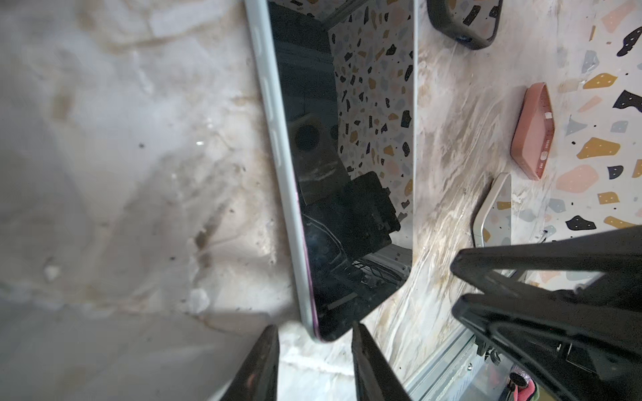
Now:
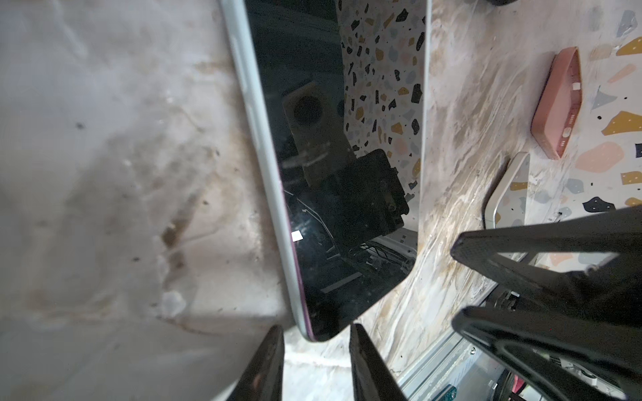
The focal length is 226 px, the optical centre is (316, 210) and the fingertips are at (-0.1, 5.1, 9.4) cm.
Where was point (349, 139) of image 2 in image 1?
[343, 161]
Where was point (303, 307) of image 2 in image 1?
[312, 306]
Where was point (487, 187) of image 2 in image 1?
[474, 204]
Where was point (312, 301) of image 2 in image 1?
[320, 302]
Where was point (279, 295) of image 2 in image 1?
[288, 298]
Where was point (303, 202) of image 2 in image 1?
[310, 216]
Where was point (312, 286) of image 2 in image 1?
[320, 289]
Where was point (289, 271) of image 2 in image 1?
[301, 272]
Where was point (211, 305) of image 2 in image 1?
[230, 304]
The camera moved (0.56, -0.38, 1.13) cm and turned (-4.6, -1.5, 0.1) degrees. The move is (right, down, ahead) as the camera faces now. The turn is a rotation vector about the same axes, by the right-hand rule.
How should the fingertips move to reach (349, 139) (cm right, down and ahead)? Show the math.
In image 1: (343, 161)
Lens distortion: small
Corrected for the turn = (343, 161) rotated by (4.6, 1.5, -0.1) degrees = (350, 141)
Disparity in y = 141 - 139 = 2 px, too small to triangulate
Depth: about 8.0 cm
Right of the camera = (x - centre x) * depth / focal length = (349 - 316) * 8.0 / 226 = 1.2 cm
Down from the camera = (y - centre y) * depth / focal length = (139 - 210) * 8.0 / 226 = -2.5 cm
Offset = (right, down, depth) - fingertips = (1.2, -2.5, 8.0) - (-0.1, 5.1, 9.4) = (1.3, -7.6, -1.4) cm
Between the fingers? no
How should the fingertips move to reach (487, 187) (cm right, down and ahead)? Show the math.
In image 1: (474, 204)
Lens distortion: small
Corrected for the turn = (474, 204) rotated by (4.6, 1.5, -0.1) degrees = (484, 185)
Disparity in x = 484 - 487 = -3 px, too small to triangulate
Depth: about 19.7 cm
Right of the camera = (x - centre x) * depth / focal length = (487 - 316) * 19.7 / 226 = 14.9 cm
Down from the camera = (y - centre y) * depth / focal length = (187 - 210) * 19.7 / 226 = -2.0 cm
Offset = (right, down, depth) - fingertips = (14.9, -2.0, 19.7) - (-0.1, 5.1, 9.4) = (15.0, -7.1, 10.3) cm
Between the fingers? no
